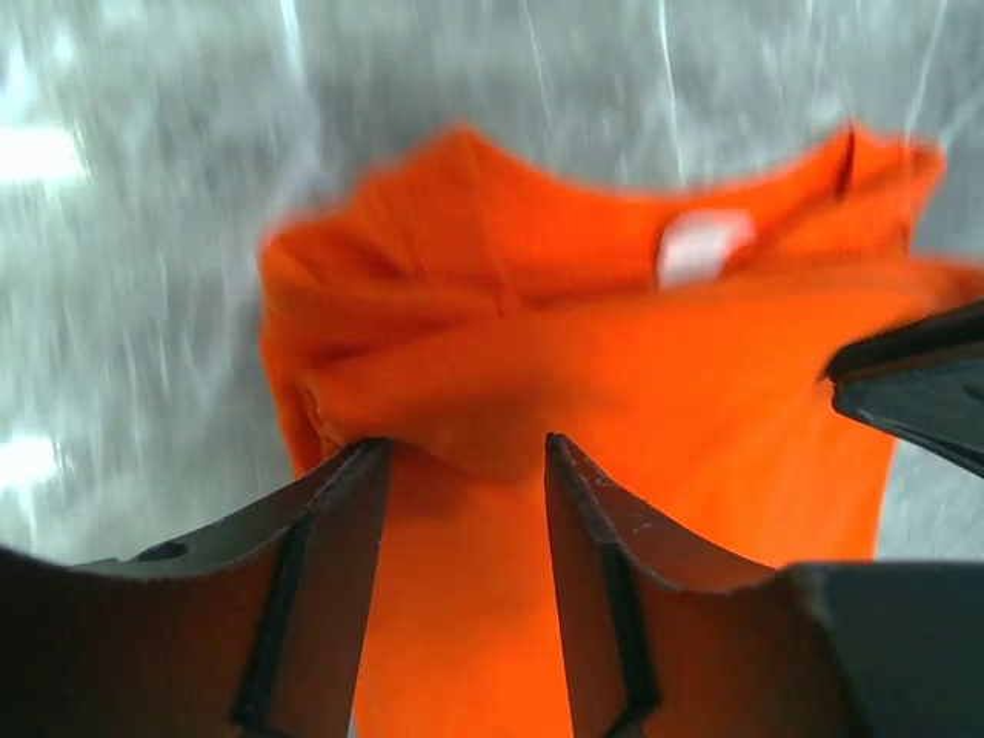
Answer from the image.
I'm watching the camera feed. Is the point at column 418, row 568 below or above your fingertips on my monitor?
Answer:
below
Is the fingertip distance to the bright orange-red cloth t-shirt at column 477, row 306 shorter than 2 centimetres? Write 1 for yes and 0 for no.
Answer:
0
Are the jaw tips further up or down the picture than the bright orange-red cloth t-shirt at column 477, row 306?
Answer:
down
